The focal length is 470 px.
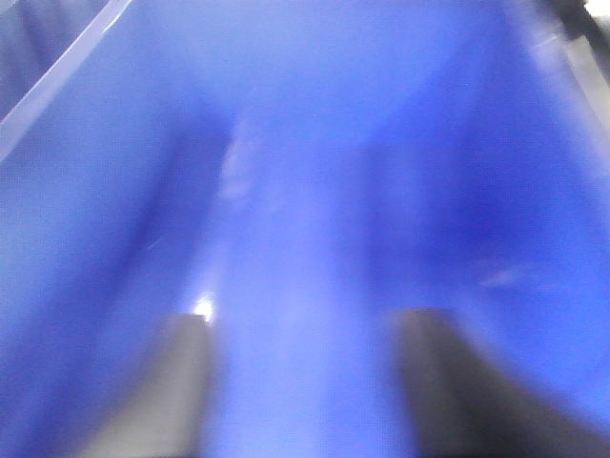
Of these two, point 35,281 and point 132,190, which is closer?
point 35,281

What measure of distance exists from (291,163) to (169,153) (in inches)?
4.98

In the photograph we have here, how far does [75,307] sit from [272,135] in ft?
0.904

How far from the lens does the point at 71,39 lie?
0.538 metres

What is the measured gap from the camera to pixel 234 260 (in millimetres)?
419

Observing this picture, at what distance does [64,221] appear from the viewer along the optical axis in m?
0.317

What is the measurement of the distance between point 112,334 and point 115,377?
0.036m

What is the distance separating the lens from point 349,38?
451mm

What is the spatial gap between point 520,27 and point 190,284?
1.122 ft

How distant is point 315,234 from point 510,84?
207 mm

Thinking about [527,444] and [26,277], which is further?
[26,277]

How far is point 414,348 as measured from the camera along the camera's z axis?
0.322 ft

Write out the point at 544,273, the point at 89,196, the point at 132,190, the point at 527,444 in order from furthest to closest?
the point at 132,190 > the point at 89,196 > the point at 544,273 > the point at 527,444

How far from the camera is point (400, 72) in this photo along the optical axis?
18.39 inches

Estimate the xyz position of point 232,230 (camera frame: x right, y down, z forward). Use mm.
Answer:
(-68, 17, 443)

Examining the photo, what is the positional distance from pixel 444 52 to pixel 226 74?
21.5 centimetres

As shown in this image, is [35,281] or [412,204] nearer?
[35,281]

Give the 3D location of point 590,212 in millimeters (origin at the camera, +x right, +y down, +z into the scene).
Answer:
(154, 0, 258)

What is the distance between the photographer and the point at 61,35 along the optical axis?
1.714ft

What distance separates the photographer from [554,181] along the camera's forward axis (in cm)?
30.0

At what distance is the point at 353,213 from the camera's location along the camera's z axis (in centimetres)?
45.8

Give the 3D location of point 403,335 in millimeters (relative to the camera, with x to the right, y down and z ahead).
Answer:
(22, 27, 104)

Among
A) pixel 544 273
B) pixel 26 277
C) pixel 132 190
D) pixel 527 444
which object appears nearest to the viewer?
pixel 527 444
